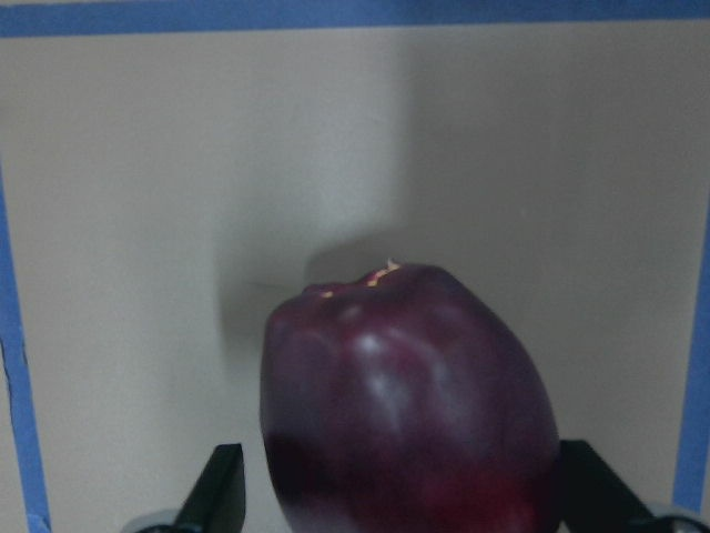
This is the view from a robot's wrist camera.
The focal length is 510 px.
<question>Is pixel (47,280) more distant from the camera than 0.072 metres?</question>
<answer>Yep.</answer>
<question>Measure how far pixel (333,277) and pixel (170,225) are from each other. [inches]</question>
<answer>About 2.3 inches.</answer>
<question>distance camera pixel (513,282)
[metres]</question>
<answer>About 0.168 metres.</answer>
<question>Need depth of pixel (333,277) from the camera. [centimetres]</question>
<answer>About 17.2 centimetres.</answer>
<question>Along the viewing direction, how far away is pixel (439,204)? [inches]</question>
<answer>About 6.5 inches.</answer>
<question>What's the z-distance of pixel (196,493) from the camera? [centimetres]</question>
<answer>About 11.9 centimetres.</answer>
